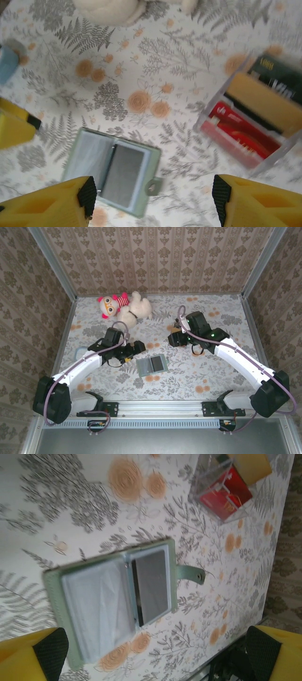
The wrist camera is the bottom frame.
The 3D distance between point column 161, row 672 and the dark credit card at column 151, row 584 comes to 0.161 meters.
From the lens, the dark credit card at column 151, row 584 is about 0.225 meters away.
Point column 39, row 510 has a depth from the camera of 0.140 meters.
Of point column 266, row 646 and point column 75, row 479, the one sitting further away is point column 75, row 479.
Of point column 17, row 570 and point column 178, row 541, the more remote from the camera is point column 178, row 541.
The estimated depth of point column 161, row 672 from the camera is 0.290 meters.
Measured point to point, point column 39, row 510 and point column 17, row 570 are 0.049 meters apart.
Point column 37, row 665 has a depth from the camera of 0.072 meters.
